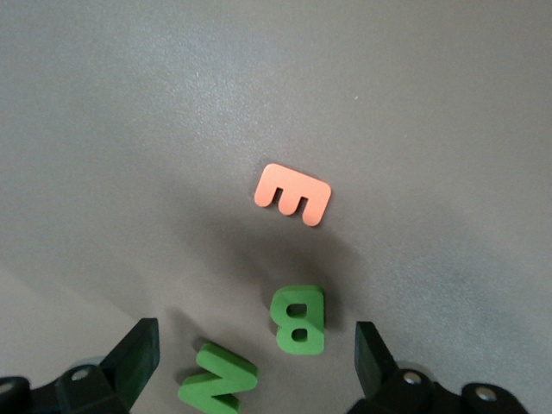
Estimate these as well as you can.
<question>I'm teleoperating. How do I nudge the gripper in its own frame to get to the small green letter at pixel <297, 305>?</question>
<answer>Right by 20mm, then up by 17mm, then back by 3mm.</answer>
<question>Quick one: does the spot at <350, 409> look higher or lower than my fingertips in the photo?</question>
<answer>Lower.</answer>
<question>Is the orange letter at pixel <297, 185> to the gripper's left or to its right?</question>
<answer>Right.</answer>
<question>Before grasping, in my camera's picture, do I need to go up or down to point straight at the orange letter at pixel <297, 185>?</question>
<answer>Up.</answer>
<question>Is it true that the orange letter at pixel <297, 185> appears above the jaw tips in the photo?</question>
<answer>Yes.</answer>
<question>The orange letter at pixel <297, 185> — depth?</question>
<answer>Around 149mm.</answer>
